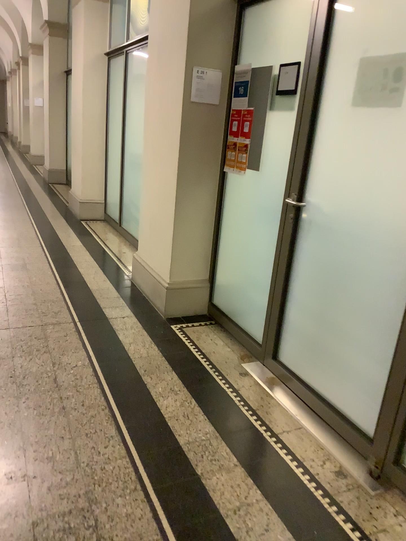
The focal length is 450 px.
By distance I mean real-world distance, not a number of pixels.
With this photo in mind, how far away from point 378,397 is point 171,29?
261 cm

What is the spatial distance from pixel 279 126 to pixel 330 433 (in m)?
1.66

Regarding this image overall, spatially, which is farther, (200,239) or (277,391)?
(200,239)

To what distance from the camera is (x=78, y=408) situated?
219 cm

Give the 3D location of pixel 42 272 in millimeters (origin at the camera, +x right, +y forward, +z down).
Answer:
(-1439, 4035, 73)

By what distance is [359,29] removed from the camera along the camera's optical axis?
2.00m

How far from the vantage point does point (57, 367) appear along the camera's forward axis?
252 cm

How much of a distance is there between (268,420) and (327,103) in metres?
1.60

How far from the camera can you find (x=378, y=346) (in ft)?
6.47

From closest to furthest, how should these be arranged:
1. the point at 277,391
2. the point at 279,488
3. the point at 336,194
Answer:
the point at 279,488
the point at 336,194
the point at 277,391

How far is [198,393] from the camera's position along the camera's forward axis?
2408 millimetres

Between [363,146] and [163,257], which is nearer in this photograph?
[363,146]

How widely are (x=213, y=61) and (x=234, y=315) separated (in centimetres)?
170

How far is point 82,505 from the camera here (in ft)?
5.38

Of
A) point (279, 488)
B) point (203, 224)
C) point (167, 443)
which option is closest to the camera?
point (279, 488)

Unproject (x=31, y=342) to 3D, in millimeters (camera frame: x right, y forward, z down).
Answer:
(-1053, 2768, 481)

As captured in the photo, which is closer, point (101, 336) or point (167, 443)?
point (167, 443)

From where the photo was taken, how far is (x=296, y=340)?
2.53 m

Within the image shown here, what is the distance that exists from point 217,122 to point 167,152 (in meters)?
0.44

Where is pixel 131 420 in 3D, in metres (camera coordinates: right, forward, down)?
(-0.34, 2.13, 0.74)

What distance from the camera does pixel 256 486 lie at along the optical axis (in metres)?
1.81

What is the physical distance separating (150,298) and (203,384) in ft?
3.93

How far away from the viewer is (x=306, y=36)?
7.44ft
